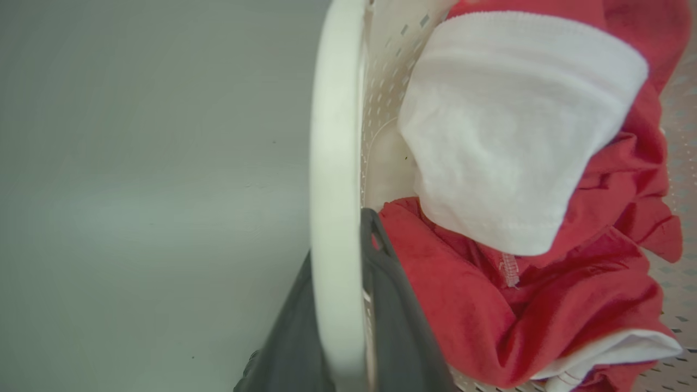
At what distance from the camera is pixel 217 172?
1.150 feet

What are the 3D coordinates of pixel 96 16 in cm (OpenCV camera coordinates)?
(-35.4, -26.8, 34.4)

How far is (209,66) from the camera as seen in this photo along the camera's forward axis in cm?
36.4

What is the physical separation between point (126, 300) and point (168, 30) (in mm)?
370

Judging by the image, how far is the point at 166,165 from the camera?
35.1 centimetres

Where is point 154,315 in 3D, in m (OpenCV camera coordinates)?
(-0.246, 0.135, 0.323)

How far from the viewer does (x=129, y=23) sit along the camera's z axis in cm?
35.0

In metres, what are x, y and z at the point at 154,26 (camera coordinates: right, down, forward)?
(-0.274, -0.255, 0.354)

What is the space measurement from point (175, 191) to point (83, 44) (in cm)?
24.6

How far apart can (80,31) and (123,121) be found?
5.71 inches

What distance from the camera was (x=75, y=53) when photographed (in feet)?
1.107

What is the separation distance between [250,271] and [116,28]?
388mm

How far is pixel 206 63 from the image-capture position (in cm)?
36.4

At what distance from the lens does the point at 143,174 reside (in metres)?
0.347

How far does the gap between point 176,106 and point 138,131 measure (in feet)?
0.200

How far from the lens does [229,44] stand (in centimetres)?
36.9

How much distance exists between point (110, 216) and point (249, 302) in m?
0.219

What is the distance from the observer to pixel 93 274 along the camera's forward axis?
1.082 feet
